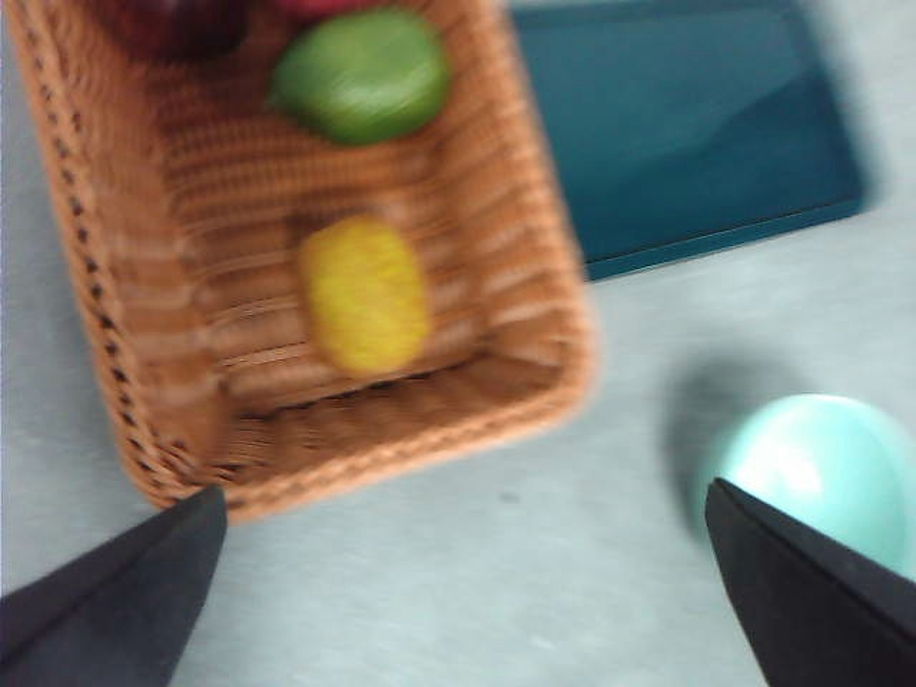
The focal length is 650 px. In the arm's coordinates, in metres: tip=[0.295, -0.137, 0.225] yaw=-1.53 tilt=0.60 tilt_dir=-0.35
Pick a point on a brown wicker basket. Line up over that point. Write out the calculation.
Brown wicker basket: pixel (189, 189)
Spot straight below the gripper: (382, 485)
Offset right in the image ≈ -0.087 m
Offset up in the image ≈ 0.135 m
Image right, in the arm's axes = (cos(yaw), sin(yaw)) = (cos(-1.53), sin(-1.53)) = (0.041, -0.999)
Image up, in the arm's axes = (-sin(yaw), cos(yaw)) = (0.999, 0.041)
Move = offset right × image right + offset up × image up = -0.087 × (0.041, -0.999) + 0.135 × (0.999, 0.041) = (0.131, 0.092) m
Target = tip + move = (0.295, -0.137) + (0.131, 0.092) = (0.426, -0.045) m
Length of the move = √(0.131² + 0.092²) = 0.160 m
Lined up before moving (within 0.02 m)? 0.160 ≥ 0.02, so no
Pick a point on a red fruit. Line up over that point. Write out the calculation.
Red fruit: pixel (161, 29)
Spot straight below the gripper: (382, 485)
Offset right in the image ≈ -0.095 m
Offset up in the image ≈ 0.187 m
Image right, in the arm's axes = (cos(yaw), sin(yaw)) = (cos(-1.53), sin(-1.53)) = (0.041, -0.999)
Image up, in the arm's axes = (-sin(yaw), cos(yaw)) = (0.999, 0.041)
Move = offset right × image right + offset up × image up = -0.095 × (0.041, -0.999) + 0.187 × (0.999, 0.041) = (0.183, 0.103) m
Target = tip + move = (0.295, -0.137) + (0.183, 0.103) = (0.478, -0.034) m
Length of the move = √(0.183² + 0.103²) = 0.210 m
Lined up before moving (within 0.02 m)? 0.210 ≥ 0.02, so no
